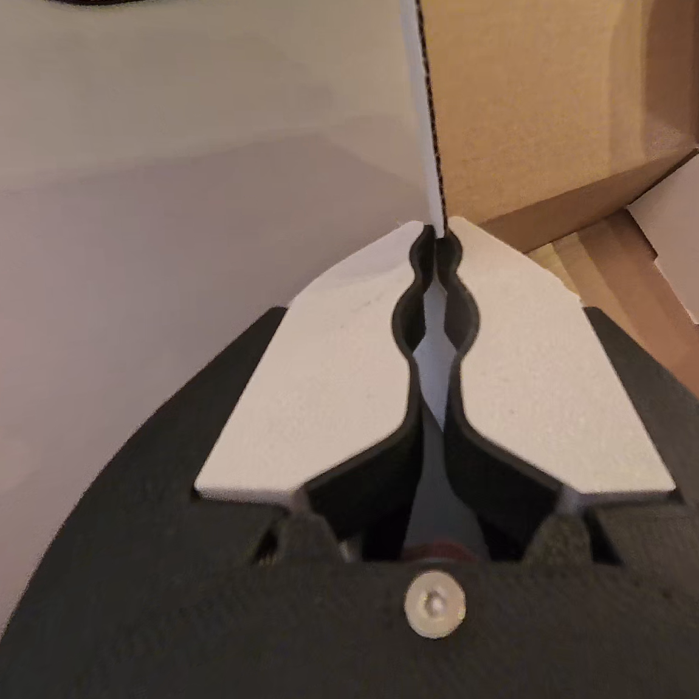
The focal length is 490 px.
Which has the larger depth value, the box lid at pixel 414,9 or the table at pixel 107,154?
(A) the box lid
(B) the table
B
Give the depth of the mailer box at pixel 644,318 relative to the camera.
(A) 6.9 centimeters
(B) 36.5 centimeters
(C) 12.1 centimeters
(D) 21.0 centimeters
D
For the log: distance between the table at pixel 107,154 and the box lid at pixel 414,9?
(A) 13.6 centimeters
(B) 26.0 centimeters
A
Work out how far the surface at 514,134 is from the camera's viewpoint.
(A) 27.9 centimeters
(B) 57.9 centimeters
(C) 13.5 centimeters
C
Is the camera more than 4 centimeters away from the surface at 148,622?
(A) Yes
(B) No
A
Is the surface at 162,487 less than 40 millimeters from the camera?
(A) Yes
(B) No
B
